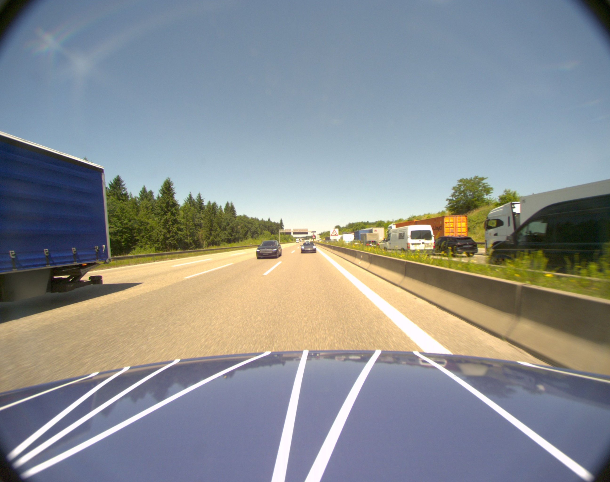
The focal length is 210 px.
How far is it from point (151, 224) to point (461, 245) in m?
77.5

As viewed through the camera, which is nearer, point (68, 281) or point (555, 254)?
point (555, 254)

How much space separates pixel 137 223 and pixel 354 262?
75.4 metres

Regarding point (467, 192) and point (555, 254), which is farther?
point (467, 192)

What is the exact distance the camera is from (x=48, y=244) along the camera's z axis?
17.1 ft

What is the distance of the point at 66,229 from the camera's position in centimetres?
563

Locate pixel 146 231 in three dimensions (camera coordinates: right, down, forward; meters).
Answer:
(-49.12, -3.48, 65.70)

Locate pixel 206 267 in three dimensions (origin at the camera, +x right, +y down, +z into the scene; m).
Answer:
(-6.75, 1.64, 14.48)

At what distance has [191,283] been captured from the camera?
29.9 feet

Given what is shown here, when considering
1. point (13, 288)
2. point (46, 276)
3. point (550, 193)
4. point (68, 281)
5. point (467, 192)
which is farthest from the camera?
point (467, 192)

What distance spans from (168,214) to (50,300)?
79714mm

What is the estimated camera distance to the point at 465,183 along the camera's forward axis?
1676 inches

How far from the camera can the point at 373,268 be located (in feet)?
31.4

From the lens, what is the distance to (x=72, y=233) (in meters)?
5.76

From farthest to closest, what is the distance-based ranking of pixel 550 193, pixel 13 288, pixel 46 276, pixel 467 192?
pixel 467 192 → pixel 550 193 → pixel 46 276 → pixel 13 288

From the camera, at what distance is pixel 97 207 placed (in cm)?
647

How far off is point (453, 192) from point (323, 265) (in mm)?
47447

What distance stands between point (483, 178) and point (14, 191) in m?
56.9

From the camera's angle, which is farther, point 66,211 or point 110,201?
point 110,201

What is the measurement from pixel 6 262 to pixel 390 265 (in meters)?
9.79

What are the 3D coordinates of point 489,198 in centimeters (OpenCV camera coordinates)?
(3825, -930, 4479)

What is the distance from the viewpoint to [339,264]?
1383 cm

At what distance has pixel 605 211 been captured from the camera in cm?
489
